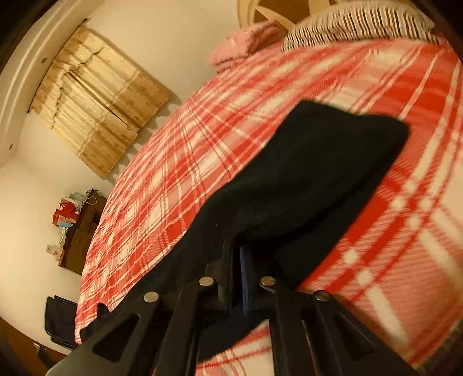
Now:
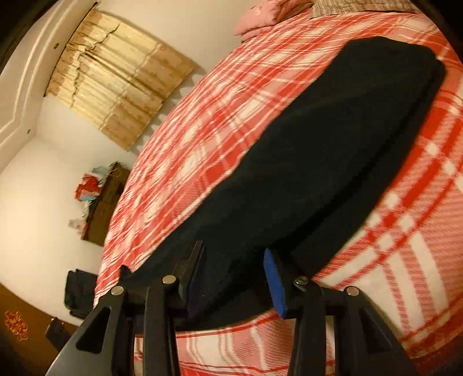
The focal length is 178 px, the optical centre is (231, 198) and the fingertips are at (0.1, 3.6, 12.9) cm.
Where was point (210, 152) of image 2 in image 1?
[172, 206]
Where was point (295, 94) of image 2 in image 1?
[245, 159]
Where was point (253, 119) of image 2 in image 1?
[209, 177]
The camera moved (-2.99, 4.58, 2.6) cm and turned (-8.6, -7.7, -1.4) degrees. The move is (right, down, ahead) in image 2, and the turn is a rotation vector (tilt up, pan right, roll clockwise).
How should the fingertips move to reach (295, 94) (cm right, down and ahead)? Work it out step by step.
In image 1: (245, 159)
Lens distortion: too large to triangulate
Depth by eye ≈ 19.5 cm
Right of the camera ≈ 8.4 cm
Down from the camera ≈ -13.8 cm
Offset = (right, down, depth) - fingertips = (8.4, -13.8, 19.5) - (0.1, 3.6, 12.9) = (8.3, -17.4, 6.6) cm
Is that point where the fingertips would close? no
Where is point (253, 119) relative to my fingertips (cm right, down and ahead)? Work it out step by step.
In image 1: (209, 177)
Lens distortion: too large to triangulate
Depth by eye ≈ 25.3 cm
Right of the camera ≈ 3.4 cm
Down from the camera ≈ -12.3 cm
Offset = (right, down, depth) - fingertips = (3.4, -12.3, 25.3) - (0.1, 3.6, 12.9) = (3.3, -15.9, 12.4) cm
Is that point where the fingertips would close? no
